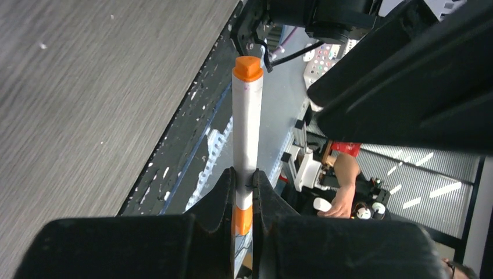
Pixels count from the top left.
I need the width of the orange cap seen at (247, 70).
11 mm

